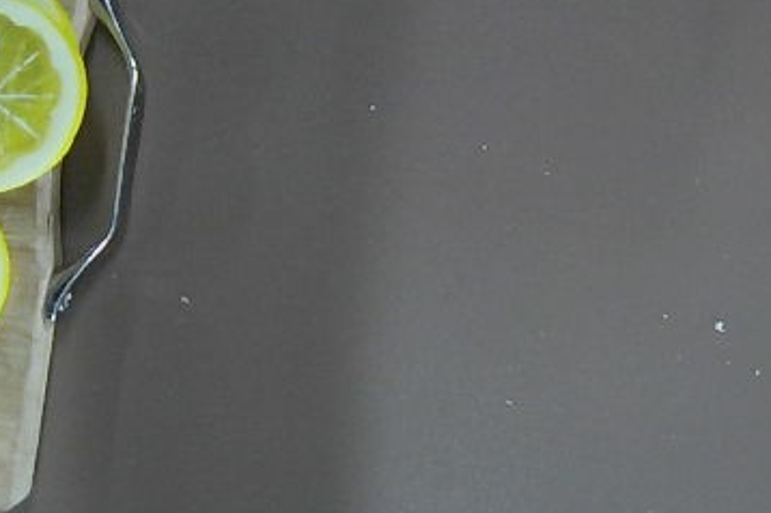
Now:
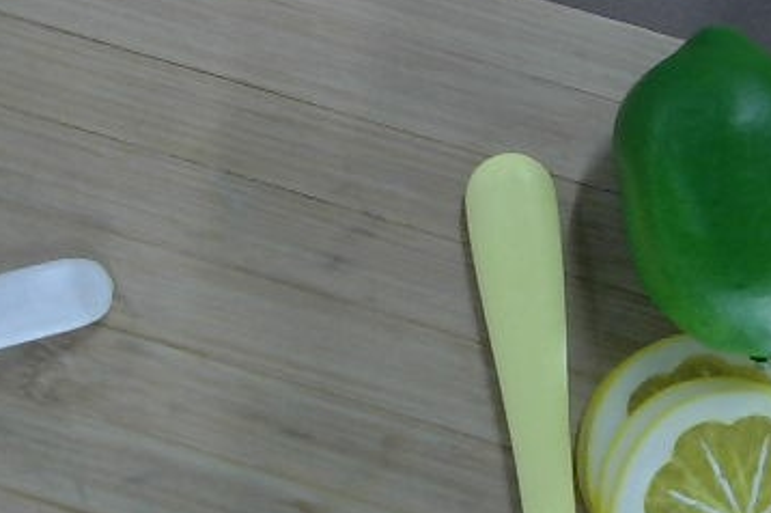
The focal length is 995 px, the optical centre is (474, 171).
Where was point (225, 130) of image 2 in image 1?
out of view
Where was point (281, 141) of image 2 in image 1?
out of view
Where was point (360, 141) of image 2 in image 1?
out of view
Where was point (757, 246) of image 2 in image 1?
out of view
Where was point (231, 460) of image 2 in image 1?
out of view
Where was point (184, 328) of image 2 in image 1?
out of view
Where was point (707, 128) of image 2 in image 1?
out of view
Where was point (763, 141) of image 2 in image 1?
out of view
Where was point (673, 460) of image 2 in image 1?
out of view
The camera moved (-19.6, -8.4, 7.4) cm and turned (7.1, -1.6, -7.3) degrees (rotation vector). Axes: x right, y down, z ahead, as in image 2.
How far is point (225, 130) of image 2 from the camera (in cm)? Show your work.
Same point in image 1: out of view, so can't triangulate
Depth: about 25.4 cm
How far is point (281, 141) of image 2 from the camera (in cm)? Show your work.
Same point in image 1: out of view, so can't triangulate
Depth: about 25.4 cm
